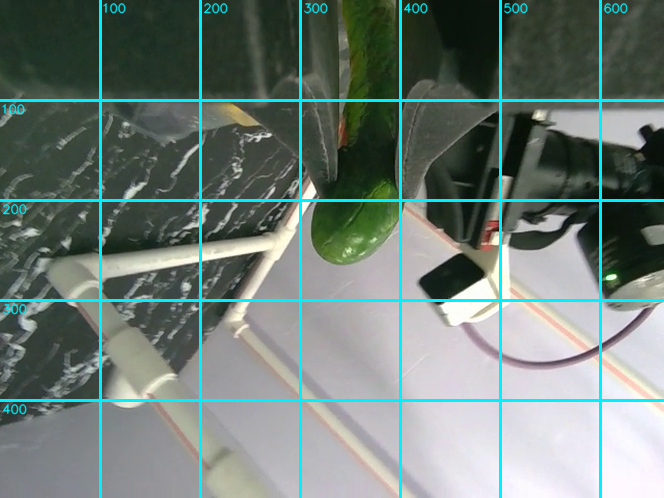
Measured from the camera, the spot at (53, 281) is 18 inches away.
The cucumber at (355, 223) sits 5 inches from the camera.
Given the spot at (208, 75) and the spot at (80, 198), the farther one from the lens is the spot at (80, 198).
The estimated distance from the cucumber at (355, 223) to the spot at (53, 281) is 17 inches.
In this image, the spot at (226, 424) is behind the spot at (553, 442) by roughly 8 inches.
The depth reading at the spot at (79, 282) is 17 inches.
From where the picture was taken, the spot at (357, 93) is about 5 inches away.
